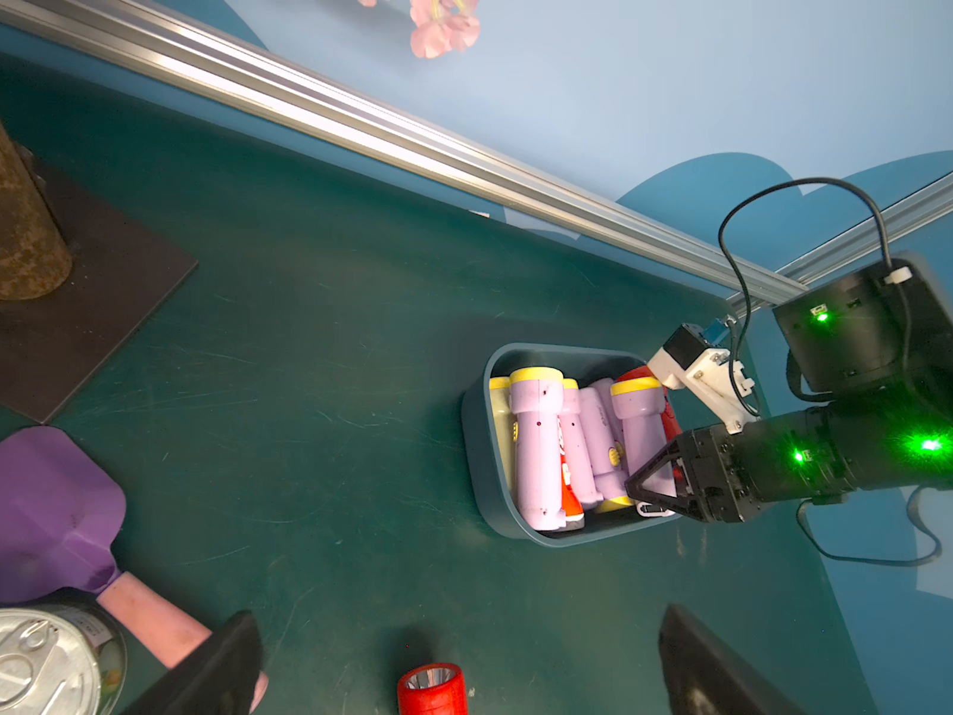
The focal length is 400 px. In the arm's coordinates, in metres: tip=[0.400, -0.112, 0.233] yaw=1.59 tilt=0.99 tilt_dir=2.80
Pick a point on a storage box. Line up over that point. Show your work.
Storage box: pixel (583, 363)
Where the gripper would land: (306, 585)
Offset right in the picture: about 0.241 m
Offset up in the picture: about 0.193 m
Picture right, in the arm's axes = (cos(yaw), sin(yaw)) = (cos(1.59), sin(1.59)) = (-0.019, 1.000)
Picture up, in the arm's axes = (-sin(yaw), cos(yaw)) = (-1.000, -0.019)
Move = offset right * picture right + offset up * picture up = 0.241 * (-0.019, 1.000) + 0.193 * (-1.000, -0.019) = (-0.198, 0.237) m
Goal = tip + move = (0.400, -0.112) + (-0.198, 0.237) = (0.202, 0.125) m
Length of the move = sqrt((-0.198)^2 + 0.237^2) = 0.309 m
Lined up already (within 0.02 m)? 0.309 >= 0.02, so no
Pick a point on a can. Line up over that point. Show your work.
Can: pixel (39, 659)
Where the gripper would land: (306, 585)
Offset right in the picture: about -0.115 m
Offset up in the picture: about -0.024 m
Picture right, in the arm's axes = (cos(yaw), sin(yaw)) = (cos(1.59), sin(1.59)) = (-0.019, 1.000)
Picture up, in the arm's axes = (-sin(yaw), cos(yaw)) = (-1.000, -0.019)
Move = offset right * picture right + offset up * picture up = -0.115 * (-0.019, 1.000) + (-0.024) * (-1.000, -0.019) = (0.026, -0.115) m
Goal = tip + move = (0.400, -0.112) + (0.026, -0.115) = (0.426, -0.227) m
Length of the move = sqrt(0.026^2 + (-0.115)^2) = 0.118 m
Lined up already (within 0.02 m)? 0.118 >= 0.02, so no
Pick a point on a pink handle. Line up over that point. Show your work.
Pink handle: pixel (162, 627)
Where the gripper would land: (306, 585)
Offset right in the picture: about -0.076 m
Offset up in the picture: about -0.018 m
Picture right, in the arm's axes = (cos(yaw), sin(yaw)) = (cos(1.59), sin(1.59)) = (-0.019, 1.000)
Picture up, in the arm's axes = (-sin(yaw), cos(yaw)) = (-1.000, -0.019)
Move = offset right * picture right + offset up * picture up = -0.076 * (-0.019, 1.000) + (-0.018) * (-1.000, -0.019) = (0.019, -0.076) m
Goal = tip + move = (0.400, -0.112) + (0.019, -0.076) = (0.419, -0.188) m
Length of the move = sqrt(0.019^2 + (-0.076)^2) = 0.078 m
Lined up already (within 0.02 m)? 0.078 >= 0.02, so no
